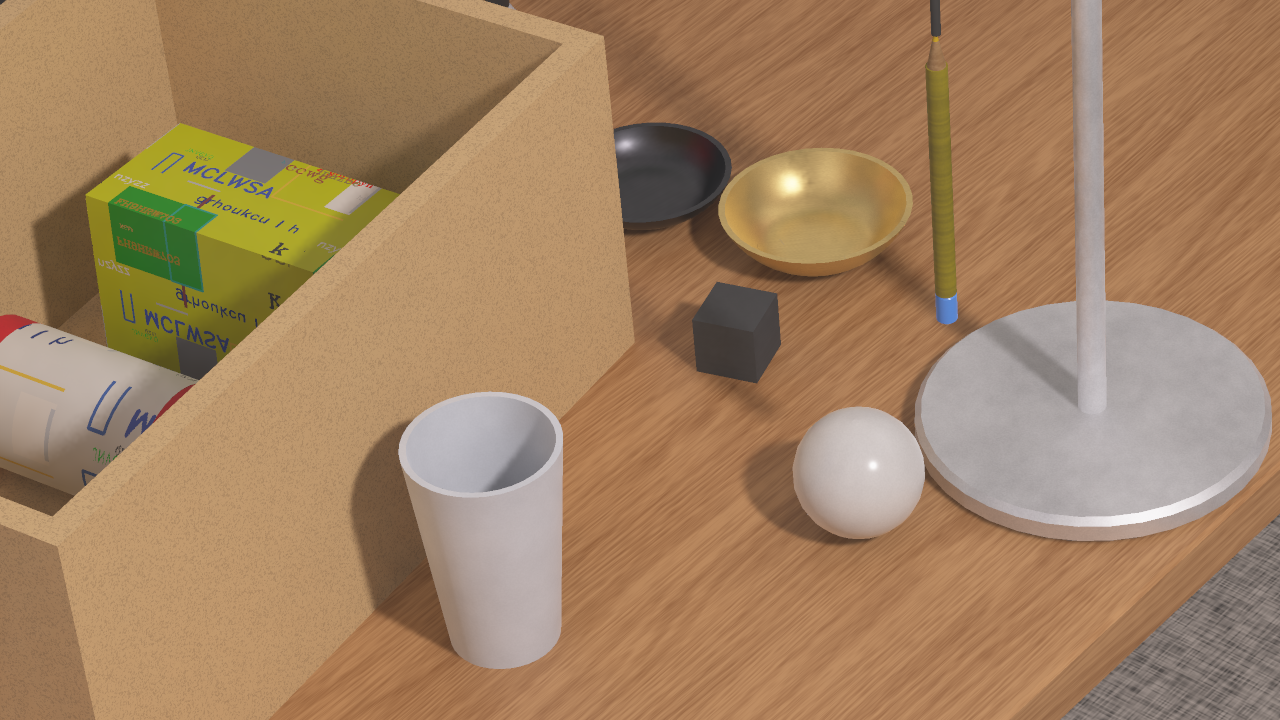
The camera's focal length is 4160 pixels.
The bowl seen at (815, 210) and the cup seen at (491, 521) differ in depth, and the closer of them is the cup.
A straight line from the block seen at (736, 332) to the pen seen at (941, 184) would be 0.8 feet long.
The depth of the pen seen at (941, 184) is 5.4 feet.
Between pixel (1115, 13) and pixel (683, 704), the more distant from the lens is pixel (1115, 13).
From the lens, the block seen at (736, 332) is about 6.1 feet away.
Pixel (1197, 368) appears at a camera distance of 6.1 feet.
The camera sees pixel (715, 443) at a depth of 6.1 feet.
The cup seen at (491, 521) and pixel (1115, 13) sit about 1.8 feet from each other.
